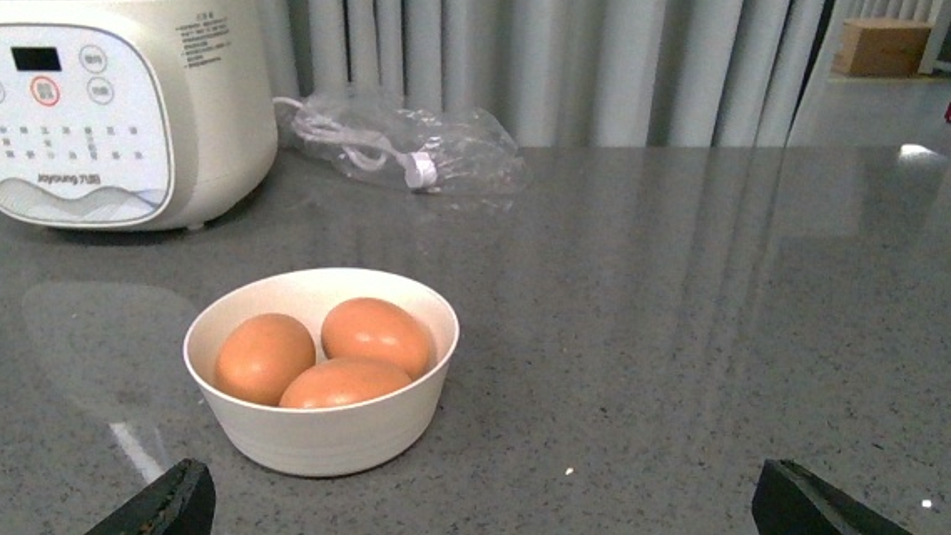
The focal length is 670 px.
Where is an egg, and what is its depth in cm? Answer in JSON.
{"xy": [361, 328], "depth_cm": 30.0}
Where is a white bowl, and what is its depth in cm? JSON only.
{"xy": [333, 442], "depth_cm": 25.3}
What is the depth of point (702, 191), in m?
0.58
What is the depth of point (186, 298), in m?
0.42
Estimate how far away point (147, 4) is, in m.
0.40
